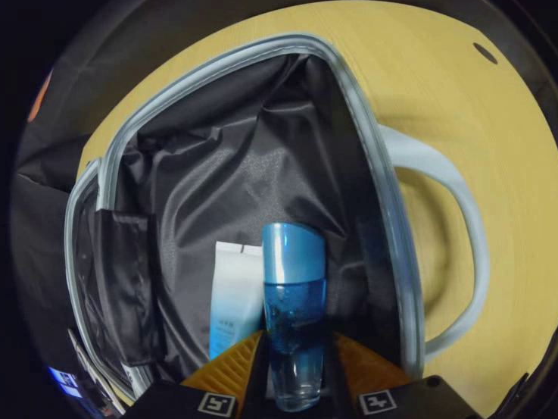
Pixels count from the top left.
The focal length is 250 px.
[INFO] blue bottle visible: true
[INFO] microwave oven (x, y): not in this picture
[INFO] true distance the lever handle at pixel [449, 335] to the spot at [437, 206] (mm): not in the image
